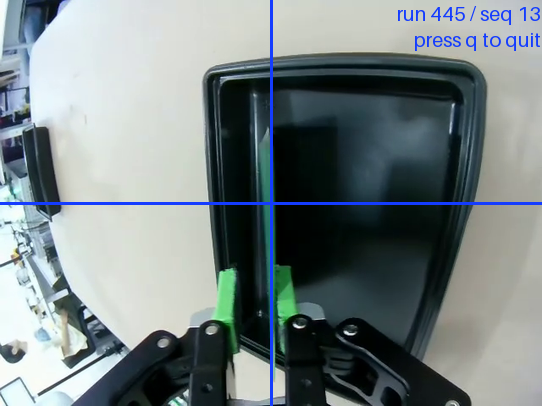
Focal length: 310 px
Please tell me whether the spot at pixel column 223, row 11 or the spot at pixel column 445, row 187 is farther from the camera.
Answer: spot at pixel column 223, row 11
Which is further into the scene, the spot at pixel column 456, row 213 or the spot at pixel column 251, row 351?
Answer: spot at pixel column 251, row 351
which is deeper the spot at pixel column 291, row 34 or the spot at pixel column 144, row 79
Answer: spot at pixel column 144, row 79
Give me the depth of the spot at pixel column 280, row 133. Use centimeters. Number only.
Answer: 17.3
